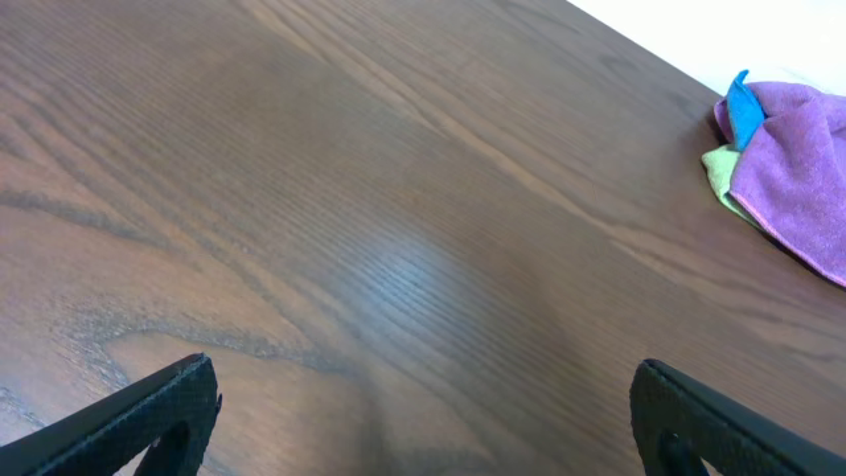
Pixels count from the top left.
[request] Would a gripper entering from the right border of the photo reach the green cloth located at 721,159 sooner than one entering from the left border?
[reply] yes
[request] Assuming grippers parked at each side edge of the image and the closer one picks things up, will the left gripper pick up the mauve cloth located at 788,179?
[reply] no
